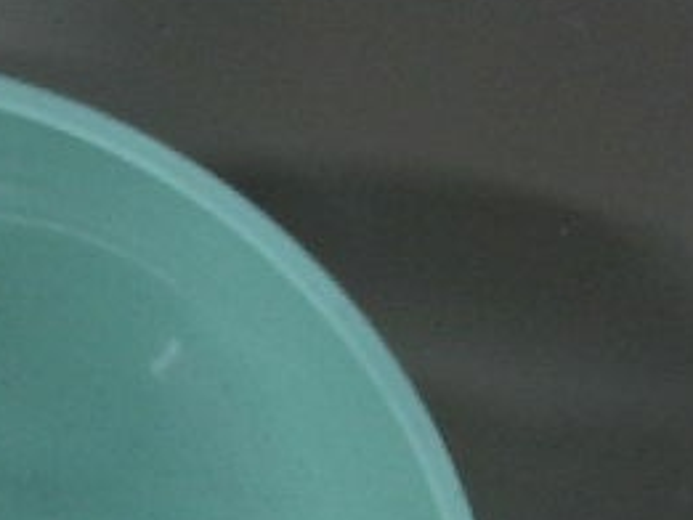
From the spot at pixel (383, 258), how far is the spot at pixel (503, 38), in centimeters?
4.0 centimeters or so.
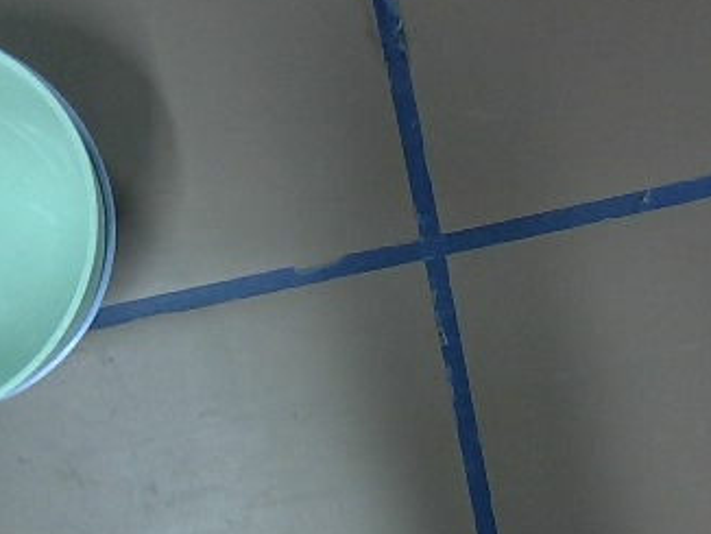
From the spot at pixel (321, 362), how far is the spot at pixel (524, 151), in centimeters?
13.4 centimeters or so.
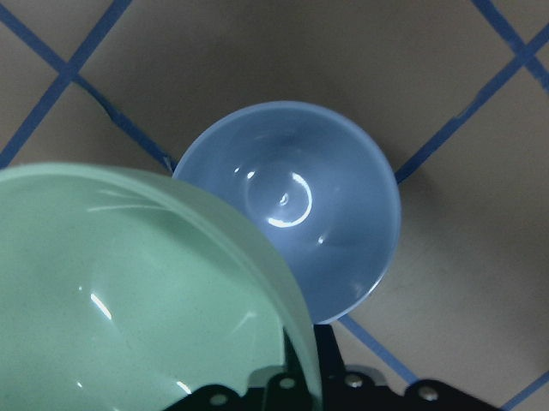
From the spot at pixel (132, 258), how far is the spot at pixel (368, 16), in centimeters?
23.3 centimeters or so.
